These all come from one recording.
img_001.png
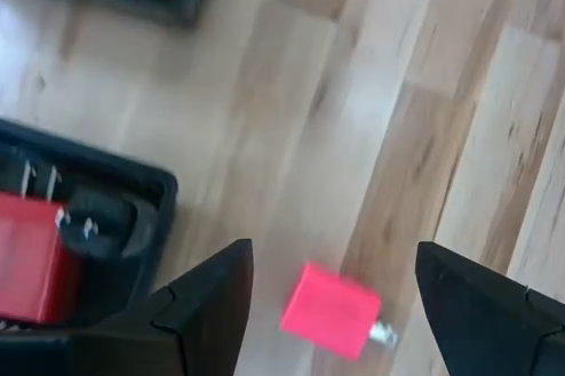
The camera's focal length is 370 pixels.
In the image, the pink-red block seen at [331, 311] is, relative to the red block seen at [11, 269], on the right.
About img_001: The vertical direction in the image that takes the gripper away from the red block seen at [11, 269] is up.
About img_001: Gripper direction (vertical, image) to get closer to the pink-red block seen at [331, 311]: down.
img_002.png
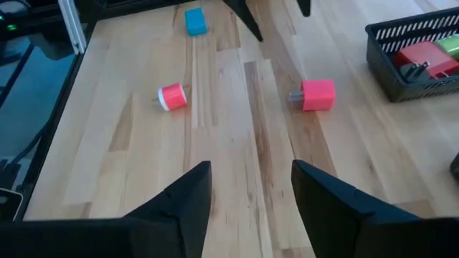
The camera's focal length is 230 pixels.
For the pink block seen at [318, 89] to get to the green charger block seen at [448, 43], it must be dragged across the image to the right.
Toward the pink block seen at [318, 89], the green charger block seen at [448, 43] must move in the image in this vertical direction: down.
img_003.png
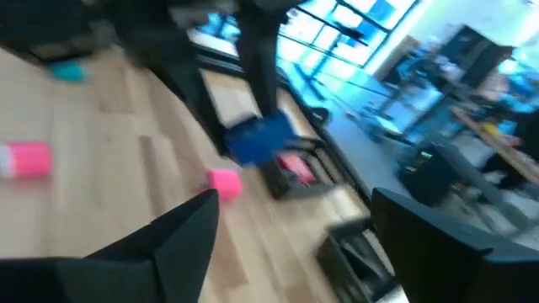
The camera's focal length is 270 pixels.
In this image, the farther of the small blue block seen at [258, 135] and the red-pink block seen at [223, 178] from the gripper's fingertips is the red-pink block.
